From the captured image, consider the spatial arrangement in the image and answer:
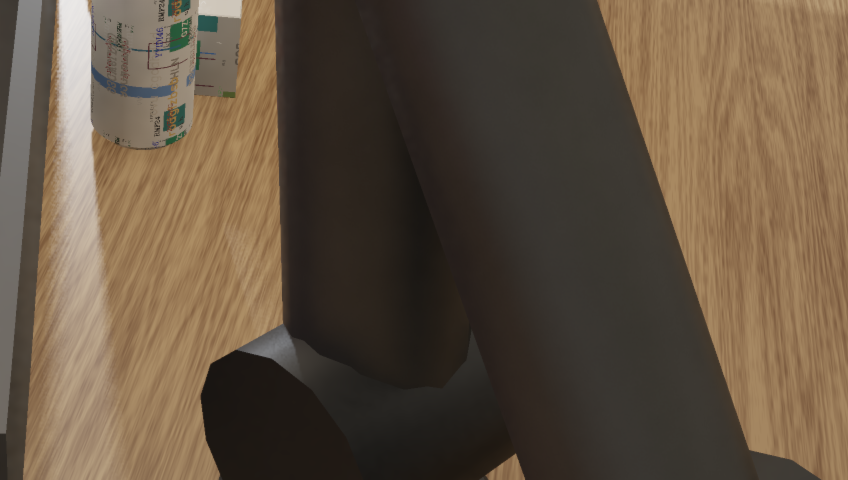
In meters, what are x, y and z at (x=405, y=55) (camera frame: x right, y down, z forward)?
(-0.006, -0.063, 0.544)

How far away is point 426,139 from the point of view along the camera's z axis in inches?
21.65

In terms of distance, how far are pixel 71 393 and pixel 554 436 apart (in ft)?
1.206

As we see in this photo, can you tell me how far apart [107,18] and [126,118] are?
0.226 feet

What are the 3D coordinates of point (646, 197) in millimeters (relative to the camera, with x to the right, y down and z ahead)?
(77, -15, 553)

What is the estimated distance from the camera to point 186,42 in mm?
980

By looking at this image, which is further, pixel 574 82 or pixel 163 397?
pixel 163 397

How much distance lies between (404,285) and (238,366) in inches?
3.50

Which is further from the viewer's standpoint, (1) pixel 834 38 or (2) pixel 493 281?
(1) pixel 834 38

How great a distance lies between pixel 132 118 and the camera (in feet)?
3.268

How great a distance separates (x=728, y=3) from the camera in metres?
1.281

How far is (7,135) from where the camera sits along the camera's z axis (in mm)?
810

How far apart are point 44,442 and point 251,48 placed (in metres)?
0.407

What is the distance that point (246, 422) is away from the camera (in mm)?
687

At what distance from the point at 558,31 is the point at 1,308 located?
1.007 ft

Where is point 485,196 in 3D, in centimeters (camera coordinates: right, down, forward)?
(2.1, -1.5, 54.2)

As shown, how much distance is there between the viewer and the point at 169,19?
0.958 metres

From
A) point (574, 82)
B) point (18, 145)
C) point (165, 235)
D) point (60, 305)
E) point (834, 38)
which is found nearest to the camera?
point (574, 82)

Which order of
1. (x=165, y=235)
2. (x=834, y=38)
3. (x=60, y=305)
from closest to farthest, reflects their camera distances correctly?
(x=60, y=305), (x=165, y=235), (x=834, y=38)

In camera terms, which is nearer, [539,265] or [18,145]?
[539,265]

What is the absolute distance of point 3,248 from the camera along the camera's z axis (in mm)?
740

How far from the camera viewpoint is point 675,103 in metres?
1.150
